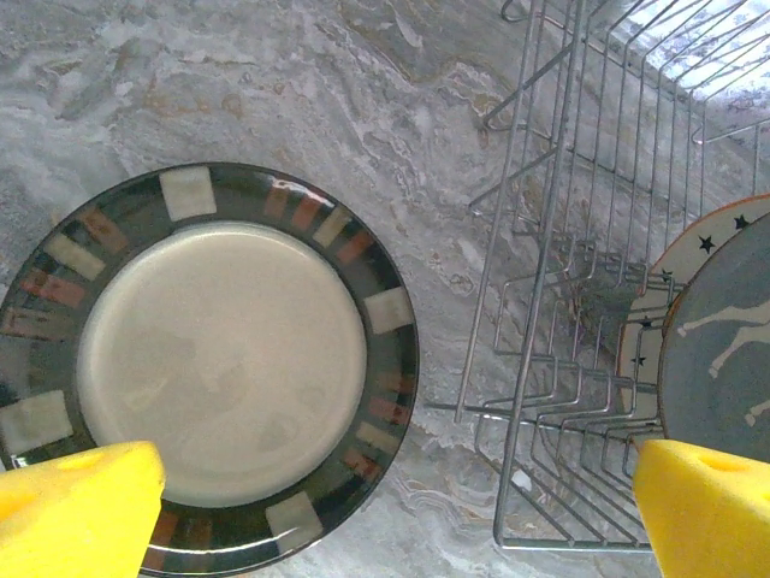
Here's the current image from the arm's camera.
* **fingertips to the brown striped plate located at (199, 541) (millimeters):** 209
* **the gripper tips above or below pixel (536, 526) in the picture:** above
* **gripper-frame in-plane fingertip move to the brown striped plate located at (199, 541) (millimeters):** 104 left / 155 down
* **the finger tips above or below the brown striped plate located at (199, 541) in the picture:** above
